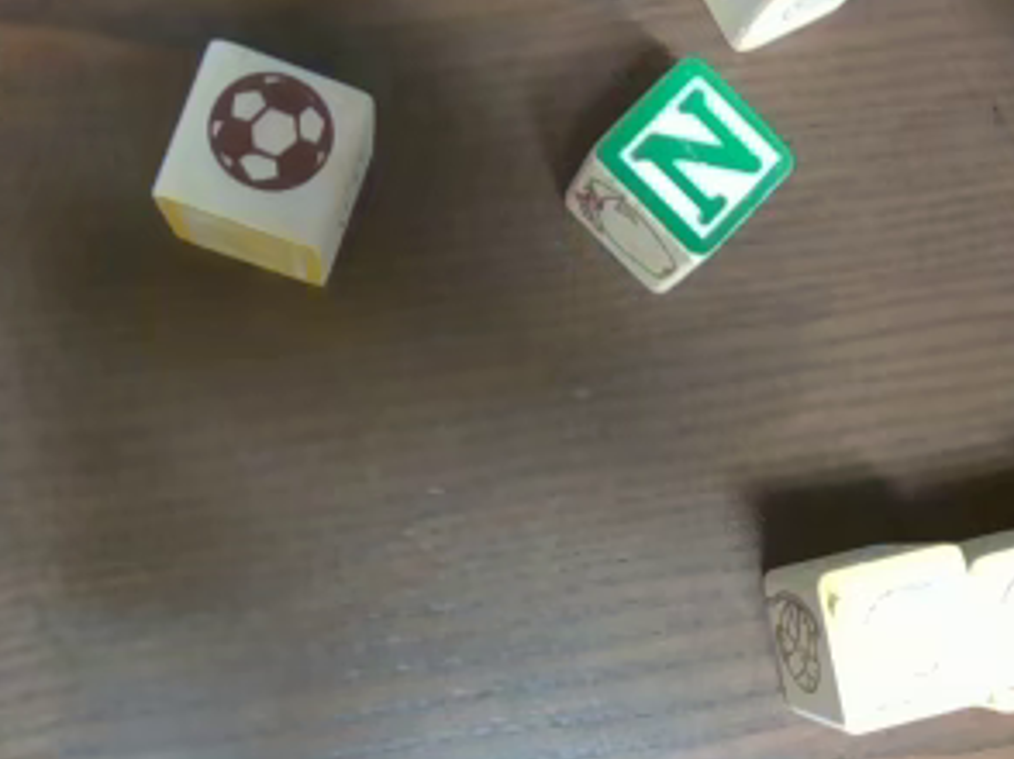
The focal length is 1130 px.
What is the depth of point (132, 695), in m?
0.211
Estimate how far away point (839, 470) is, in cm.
23.9
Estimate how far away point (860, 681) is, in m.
0.204
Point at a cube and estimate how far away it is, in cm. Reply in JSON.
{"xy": [267, 160], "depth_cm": 19.3}
